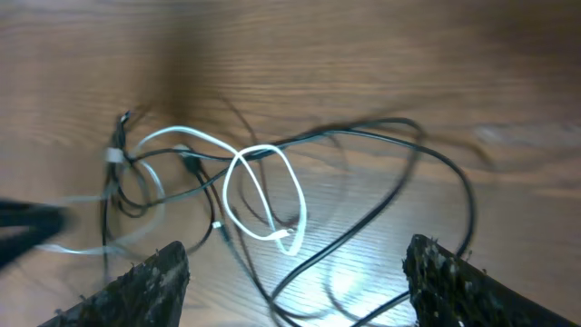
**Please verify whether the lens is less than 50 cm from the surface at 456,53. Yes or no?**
Yes

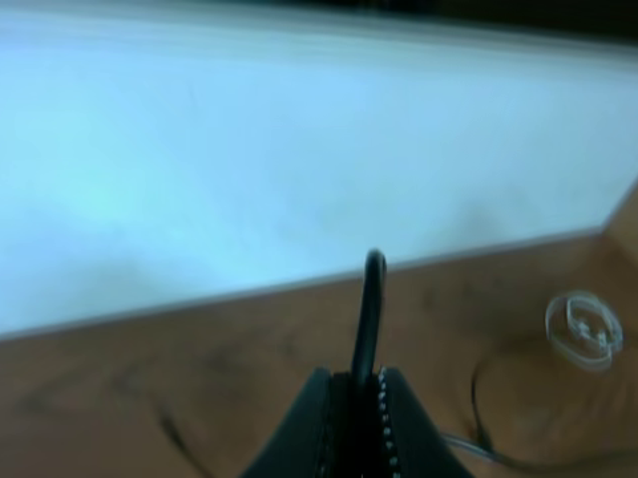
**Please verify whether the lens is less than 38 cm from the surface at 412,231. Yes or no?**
No

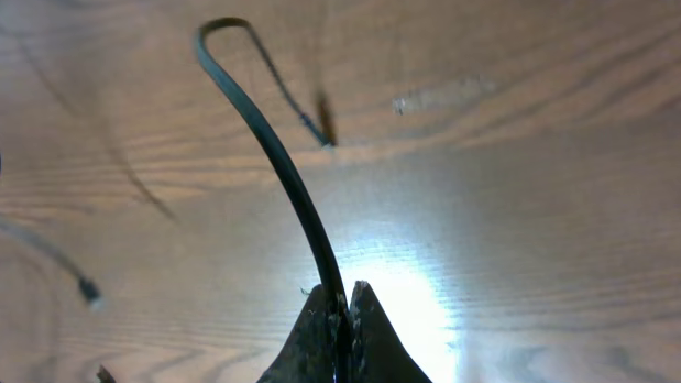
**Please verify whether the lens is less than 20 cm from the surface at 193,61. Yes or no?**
No

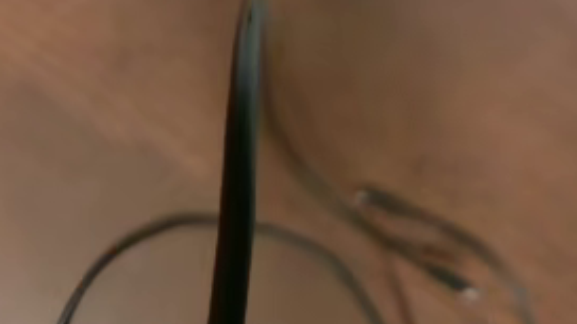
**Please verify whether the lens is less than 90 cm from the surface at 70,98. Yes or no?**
Yes

